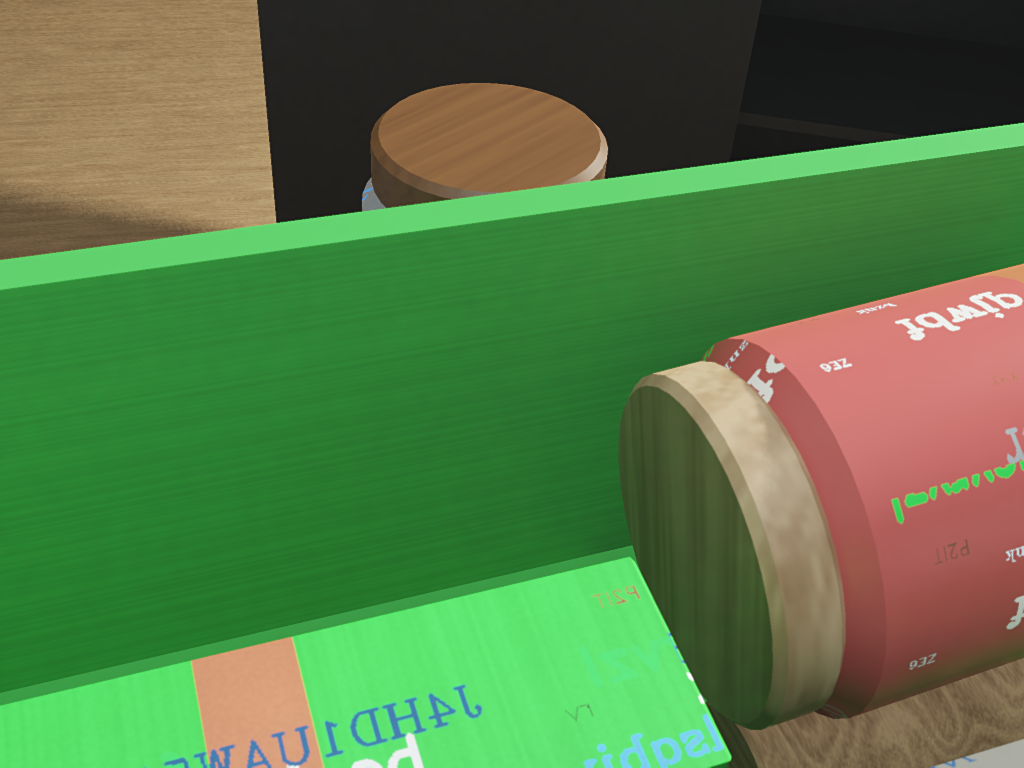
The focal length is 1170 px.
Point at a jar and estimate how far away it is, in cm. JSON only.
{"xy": [838, 502], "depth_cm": 20.9}
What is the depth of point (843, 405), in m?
0.21
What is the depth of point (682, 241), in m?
0.27
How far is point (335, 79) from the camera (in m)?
1.05
